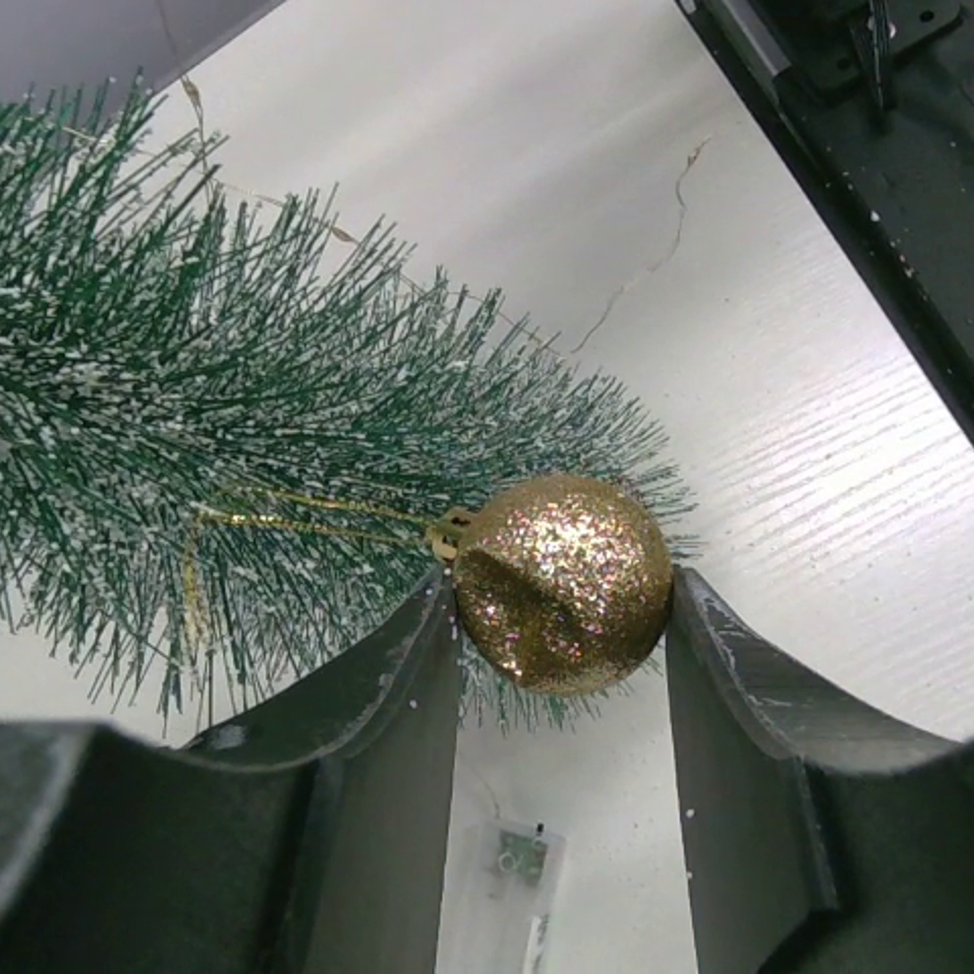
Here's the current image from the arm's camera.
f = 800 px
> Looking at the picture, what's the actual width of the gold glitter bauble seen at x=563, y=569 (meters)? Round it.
0.04 meters
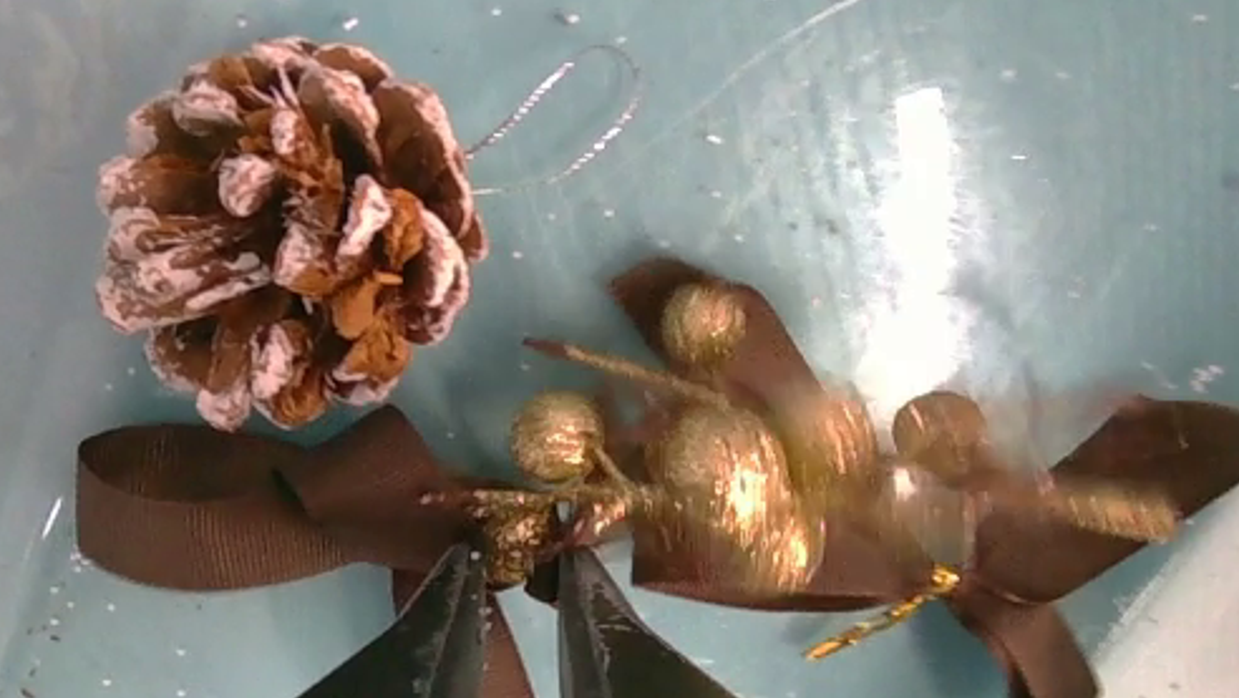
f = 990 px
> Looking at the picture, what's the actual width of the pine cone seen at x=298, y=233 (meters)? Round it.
0.04 meters
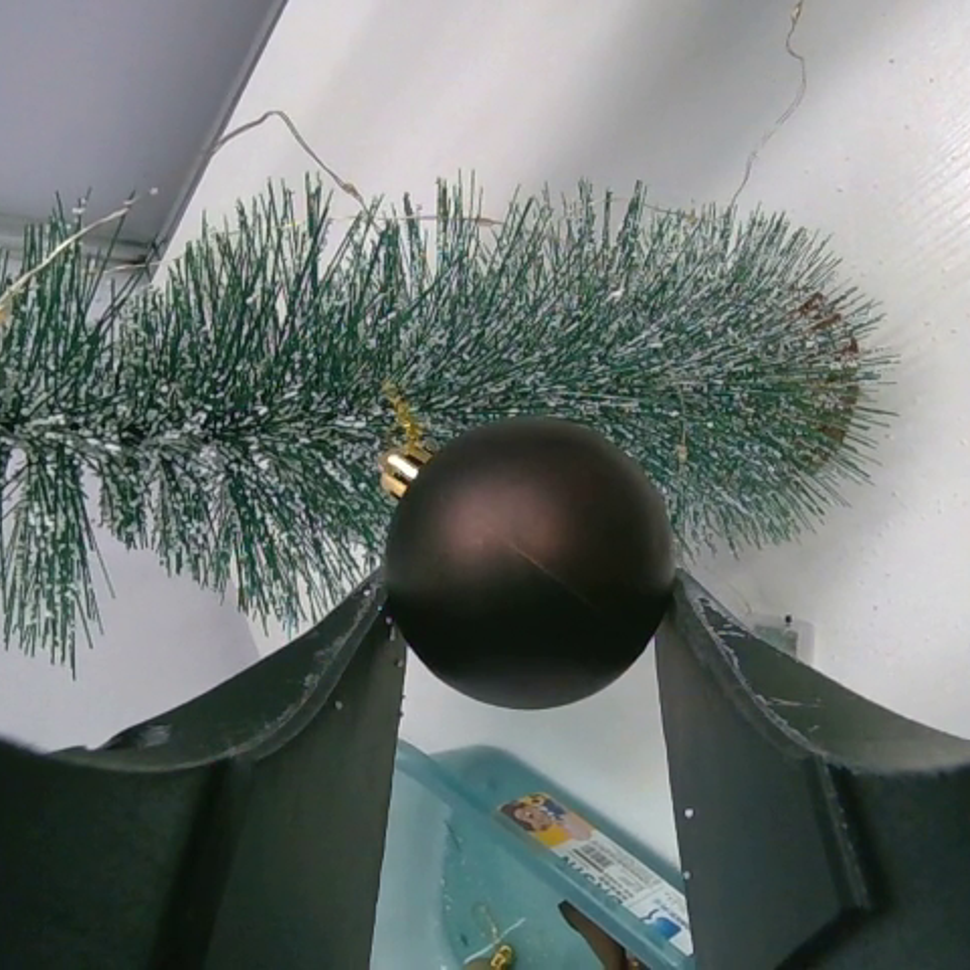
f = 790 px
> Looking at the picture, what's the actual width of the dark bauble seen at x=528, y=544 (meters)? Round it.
0.05 meters
